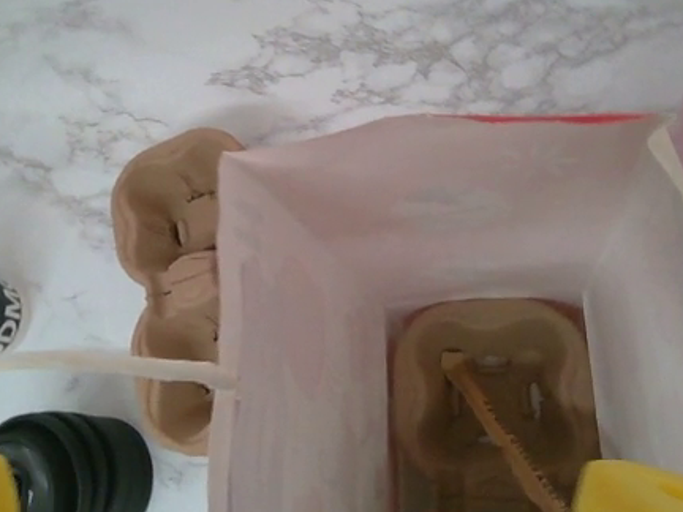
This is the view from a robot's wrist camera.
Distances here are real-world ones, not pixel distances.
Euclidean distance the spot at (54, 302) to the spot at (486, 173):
17 in
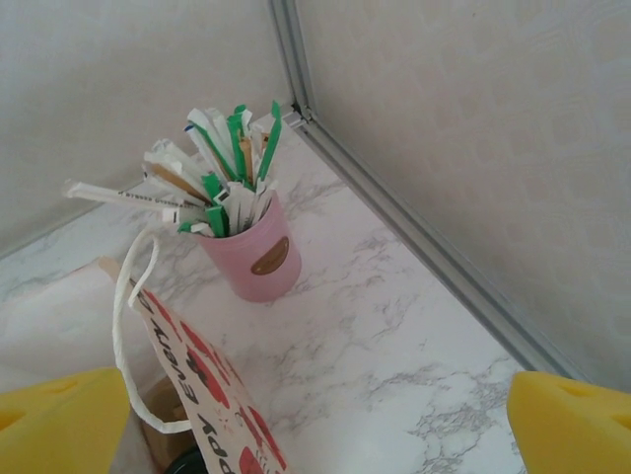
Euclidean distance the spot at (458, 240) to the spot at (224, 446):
17 in
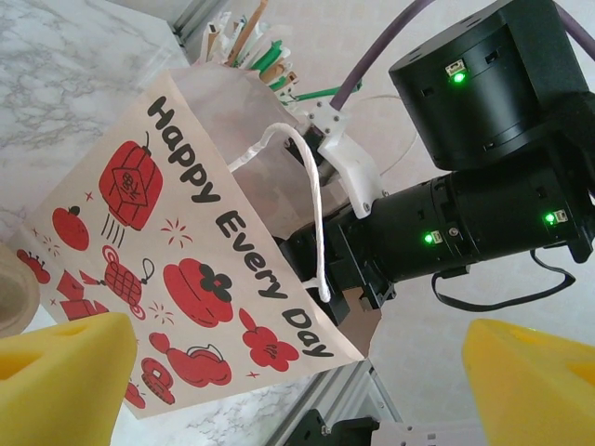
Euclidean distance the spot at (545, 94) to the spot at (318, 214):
5 in
